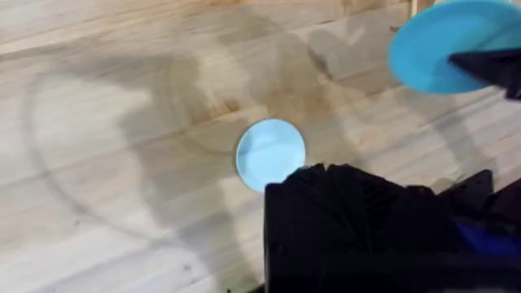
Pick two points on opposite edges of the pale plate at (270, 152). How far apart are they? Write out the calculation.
Actual size ≈ 11.7 cm
Edges: (237, 174), (298, 130)
Size in pixels = sqrt((298 - 237)^2 + (174 - 130)^2) = 75 px
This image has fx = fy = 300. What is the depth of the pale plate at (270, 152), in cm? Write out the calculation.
Depth = focal length * actual size / size in pixels = 300 * 11.7 / 75 = 46.8 cm
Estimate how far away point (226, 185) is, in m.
0.444
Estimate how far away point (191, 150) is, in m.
0.417
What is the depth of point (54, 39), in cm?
33.9
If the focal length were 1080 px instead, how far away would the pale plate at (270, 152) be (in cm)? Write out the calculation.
Depth = focal length * actual size / size in pixels = 1080 * 11.7 / 75 = 168.5 cm
